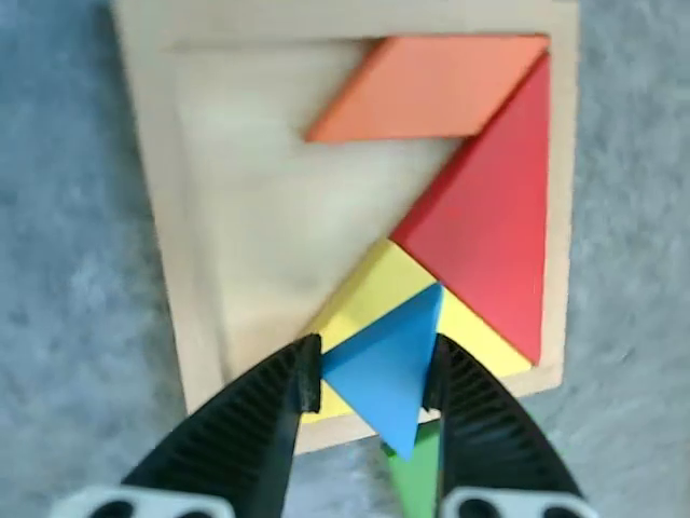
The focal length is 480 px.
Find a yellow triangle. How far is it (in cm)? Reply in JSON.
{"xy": [386, 277], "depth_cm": 13.6}
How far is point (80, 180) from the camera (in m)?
0.11
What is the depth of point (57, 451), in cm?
12.6
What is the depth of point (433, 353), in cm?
11.4
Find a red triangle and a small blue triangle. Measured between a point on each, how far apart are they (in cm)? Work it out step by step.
Red triangle: at (475, 229), depth ~ 14.2 cm
Small blue triangle: at (377, 369), depth ~ 11.2 cm
Offset in the image plane ~ 4.6 cm
Depth offset = 14.2 - 11.2 = 3.0 cm
Straight-line distance = sqrt(offset in the image plane**2 + depth offset**2) = sqrt(4.6**2 + 3.0**2) = 5.5 cm
